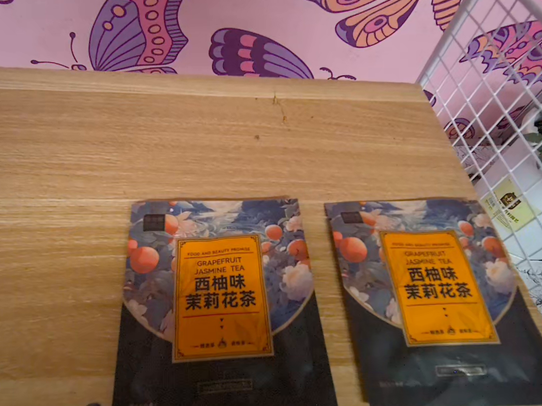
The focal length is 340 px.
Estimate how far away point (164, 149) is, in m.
0.183
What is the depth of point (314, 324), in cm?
13.6
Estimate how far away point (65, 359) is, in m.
0.126
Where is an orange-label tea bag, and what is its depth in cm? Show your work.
Location: (221, 309)
Edge pixels: (215, 238), (223, 358)
Apparent size = √((223 - 215)² + (358 - 238)²) = 120 px
True size ≈ 5.0 cm
Depth = focal length · true size / apparent size = 340 · 5.0 / 120 = 14.2 cm
